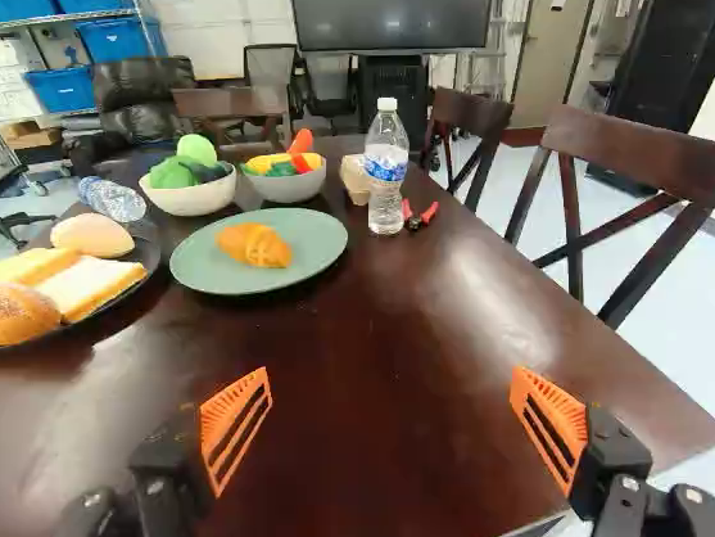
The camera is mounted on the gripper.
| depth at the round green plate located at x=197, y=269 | 43.4cm |
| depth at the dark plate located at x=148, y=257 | 46.1cm |
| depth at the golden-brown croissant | 42.7cm |
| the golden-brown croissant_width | 6.0cm |
